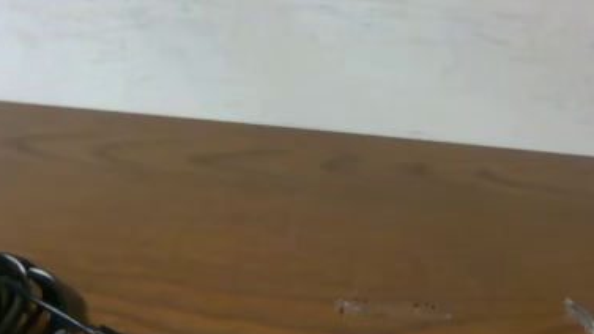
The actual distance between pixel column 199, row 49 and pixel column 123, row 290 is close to thirty-three centimetres.
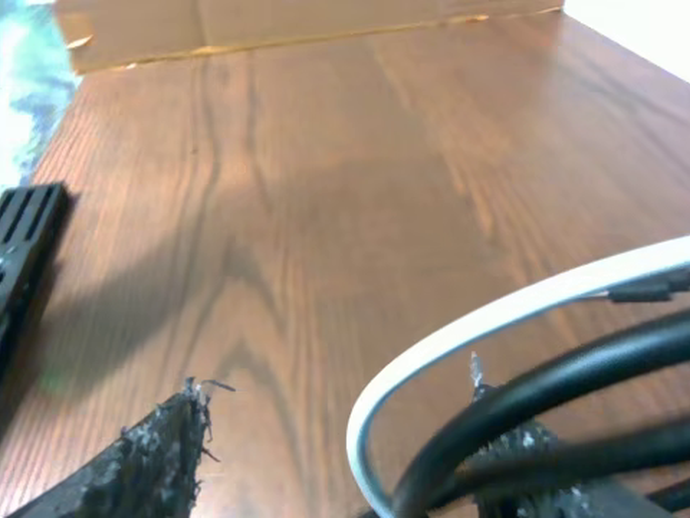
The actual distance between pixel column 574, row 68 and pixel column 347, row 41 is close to thirty-four centimetres.
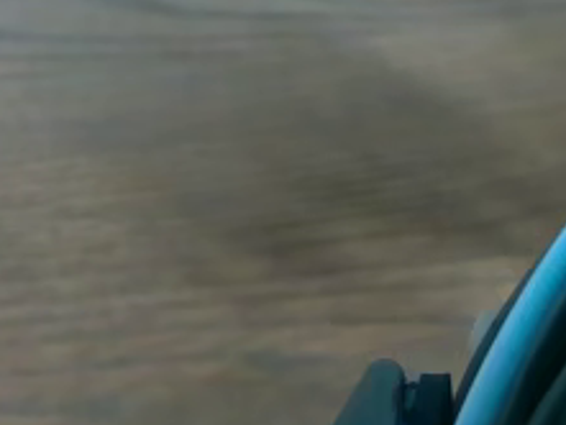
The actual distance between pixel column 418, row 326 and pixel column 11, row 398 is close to nineteen centimetres.
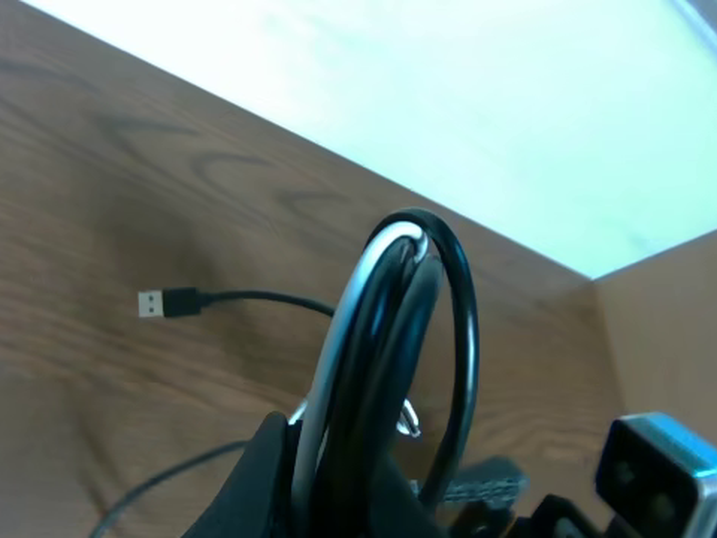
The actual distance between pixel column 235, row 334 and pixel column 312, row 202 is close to twenty centimetres.
